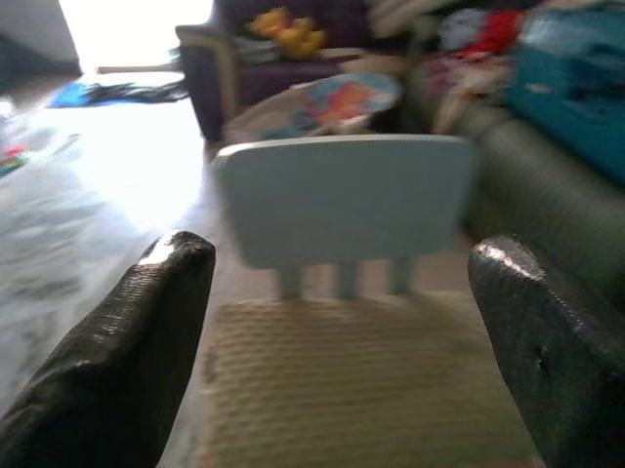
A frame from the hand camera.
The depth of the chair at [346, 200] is 58.2 cm.
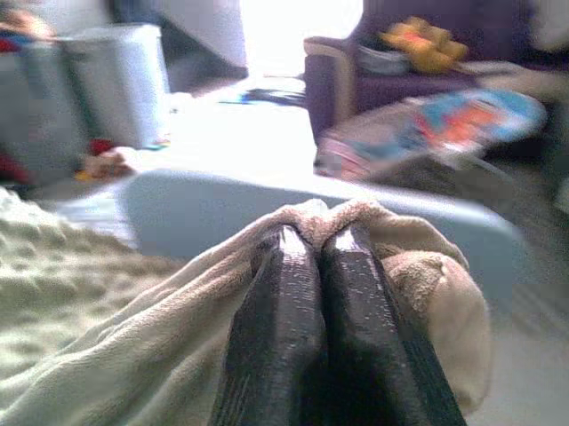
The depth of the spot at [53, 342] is 16.7 cm.
